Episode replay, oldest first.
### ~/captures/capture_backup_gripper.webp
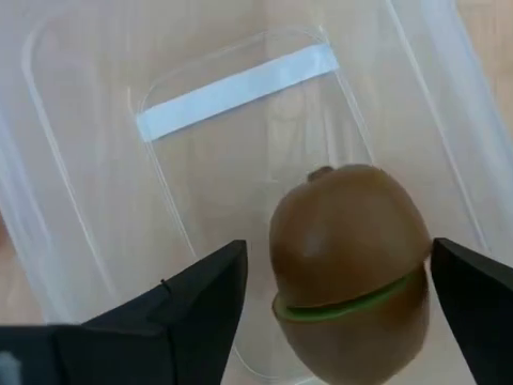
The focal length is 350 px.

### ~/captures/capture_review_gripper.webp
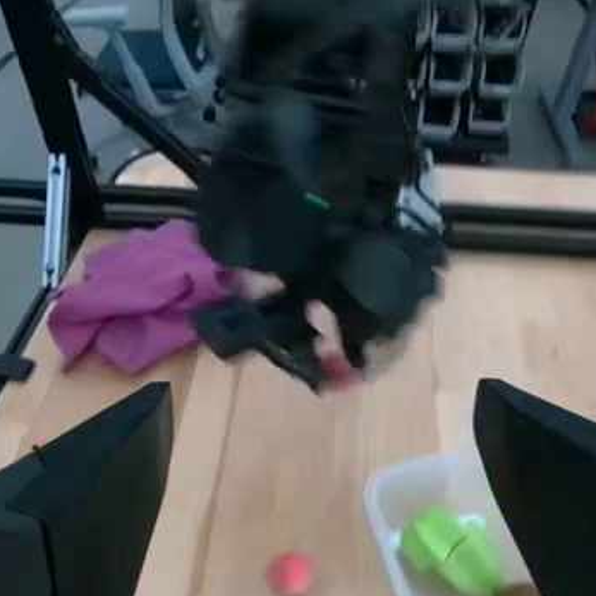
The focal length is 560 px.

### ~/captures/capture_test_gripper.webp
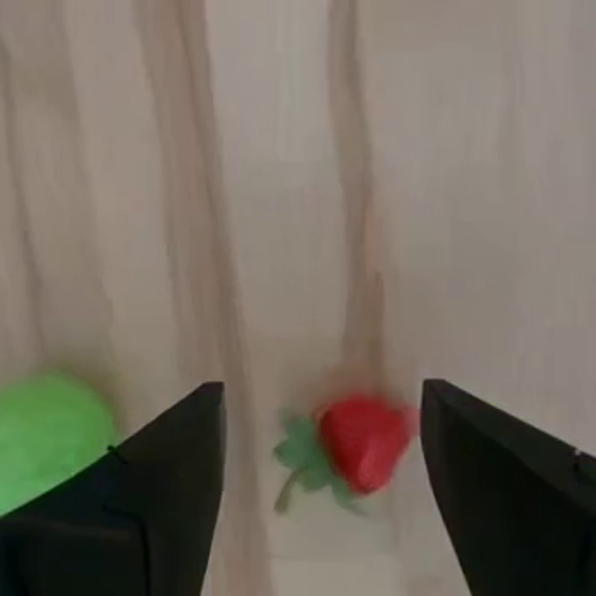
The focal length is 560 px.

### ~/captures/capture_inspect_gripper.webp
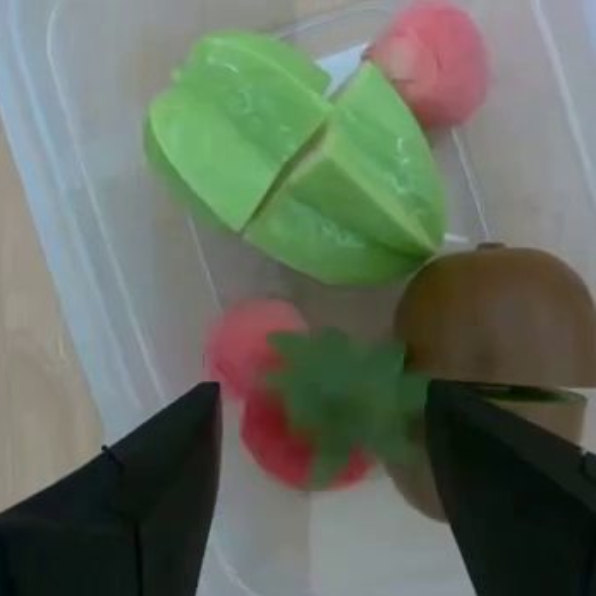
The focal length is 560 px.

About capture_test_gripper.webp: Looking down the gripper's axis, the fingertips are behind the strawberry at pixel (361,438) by 2 inches.
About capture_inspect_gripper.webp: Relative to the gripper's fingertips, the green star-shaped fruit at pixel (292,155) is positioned 0 inches to the left, 2 inches up and 1 inch forward.
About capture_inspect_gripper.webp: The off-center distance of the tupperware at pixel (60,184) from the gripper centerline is 3 inches to the left.
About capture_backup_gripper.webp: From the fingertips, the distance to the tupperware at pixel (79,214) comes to 4 inches.
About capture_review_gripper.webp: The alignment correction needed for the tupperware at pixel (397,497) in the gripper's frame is 4 inches to the right and 10 inches down.
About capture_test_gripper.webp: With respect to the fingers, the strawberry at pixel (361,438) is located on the right.
